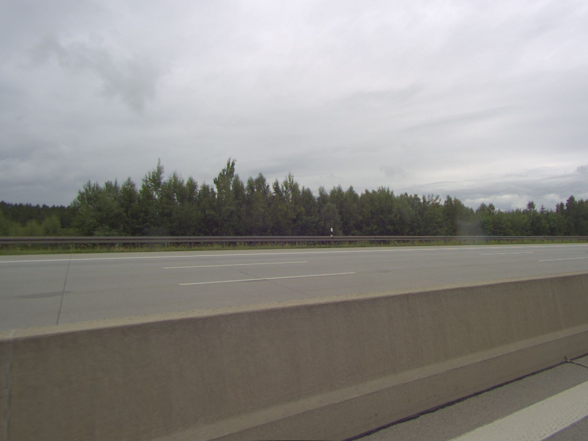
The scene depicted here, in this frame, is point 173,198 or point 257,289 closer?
point 257,289

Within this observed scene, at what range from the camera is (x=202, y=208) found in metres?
55.1

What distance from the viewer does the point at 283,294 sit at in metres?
8.38

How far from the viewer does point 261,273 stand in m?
11.3

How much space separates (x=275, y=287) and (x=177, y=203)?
47.1 meters

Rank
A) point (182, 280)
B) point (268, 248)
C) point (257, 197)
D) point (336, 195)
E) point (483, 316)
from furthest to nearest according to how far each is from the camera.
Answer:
1. point (336, 195)
2. point (257, 197)
3. point (268, 248)
4. point (182, 280)
5. point (483, 316)

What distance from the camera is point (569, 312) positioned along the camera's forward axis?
445 centimetres

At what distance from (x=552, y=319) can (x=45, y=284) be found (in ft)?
33.5

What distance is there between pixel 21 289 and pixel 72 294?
1451 mm

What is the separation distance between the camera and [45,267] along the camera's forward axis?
11.7 m

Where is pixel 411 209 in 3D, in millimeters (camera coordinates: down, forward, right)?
(-2210, 75672, 24669)

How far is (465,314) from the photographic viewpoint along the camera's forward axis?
344cm

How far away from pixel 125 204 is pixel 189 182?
1100cm

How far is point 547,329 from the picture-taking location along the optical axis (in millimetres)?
4108

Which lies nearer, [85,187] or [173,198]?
[85,187]

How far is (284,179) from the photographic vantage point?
2730 inches

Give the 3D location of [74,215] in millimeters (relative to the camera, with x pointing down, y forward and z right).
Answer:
(-606, 46811, -28318)

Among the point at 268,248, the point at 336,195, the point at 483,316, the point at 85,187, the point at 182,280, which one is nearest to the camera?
the point at 483,316

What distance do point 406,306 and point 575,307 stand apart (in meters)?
2.98

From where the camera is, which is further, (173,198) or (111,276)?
(173,198)

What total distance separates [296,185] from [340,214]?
10.7m

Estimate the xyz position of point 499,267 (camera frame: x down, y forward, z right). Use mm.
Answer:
(1792, 14277, 8151)

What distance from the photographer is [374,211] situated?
232 feet
